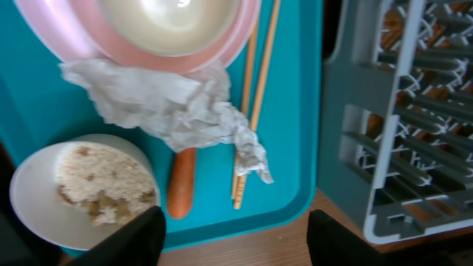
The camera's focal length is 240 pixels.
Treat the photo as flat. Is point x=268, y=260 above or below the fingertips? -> In the photo, point x=268, y=260 is below the fingertips.
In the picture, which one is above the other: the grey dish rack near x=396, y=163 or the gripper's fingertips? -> The grey dish rack near x=396, y=163 appears above the gripper's fingertips in the picture.
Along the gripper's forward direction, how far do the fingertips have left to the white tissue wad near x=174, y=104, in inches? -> 4 in.
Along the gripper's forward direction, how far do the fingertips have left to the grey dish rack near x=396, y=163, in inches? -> 5 in.
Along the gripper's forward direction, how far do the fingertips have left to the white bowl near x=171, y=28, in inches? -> 6 in.
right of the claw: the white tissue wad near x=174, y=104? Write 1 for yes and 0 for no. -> 0
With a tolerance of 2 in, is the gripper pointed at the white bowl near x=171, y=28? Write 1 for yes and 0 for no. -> 0
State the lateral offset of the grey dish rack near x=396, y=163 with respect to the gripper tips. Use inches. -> For the grey dish rack near x=396, y=163: 7 in to the right.
